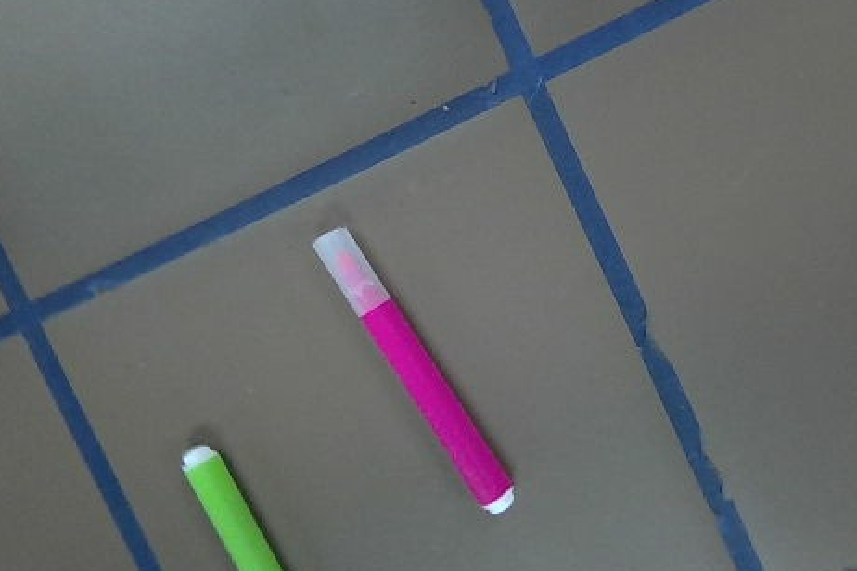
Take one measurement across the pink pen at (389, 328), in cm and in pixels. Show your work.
True size ≈ 13.4 cm
Opposite edges: (327, 232), (506, 509)
Apparent size = √((506 − 327)² + (509 − 232)²) = 330 px
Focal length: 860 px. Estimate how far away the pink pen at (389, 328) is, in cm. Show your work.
Depth = focal length × true size ÷ apparent size = 860 × 13.4 ÷ 330 = 34.9 cm
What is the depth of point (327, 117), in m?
0.349
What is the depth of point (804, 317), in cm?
33.7
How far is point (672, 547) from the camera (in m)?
0.352
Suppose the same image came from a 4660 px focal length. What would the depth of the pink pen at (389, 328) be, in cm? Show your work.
Depth = focal length × true size ÷ apparent size = 4660 × 13.4 ÷ 330 = 189.2 cm
